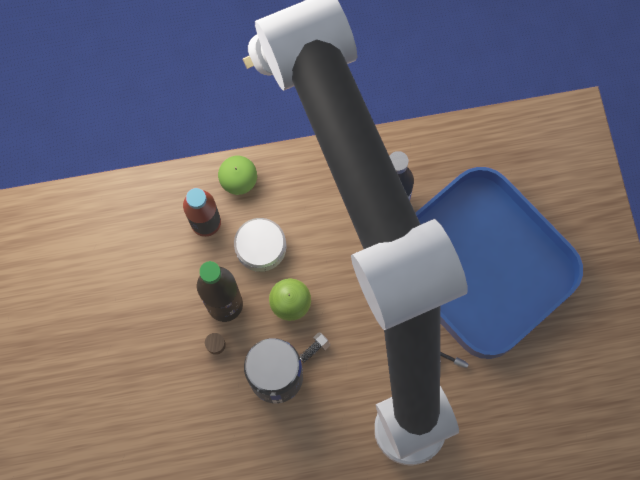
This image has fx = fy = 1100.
the depth at the bottle at column 219, row 292 in m? Round it.
=> 1.6 m
the depth at the bolt at column 315, row 347 in m? Round it.
=> 1.8 m
the depth at the spot at column 163, row 150 in m? Round it.
=> 2.7 m
the depth at the spot at column 201, row 219 in m? Round it.
=> 1.7 m
the depth at the jar at column 274, row 370 in m? Round it.
=> 1.6 m
the depth at the can at column 260, row 244 in m? Round it.
=> 1.8 m
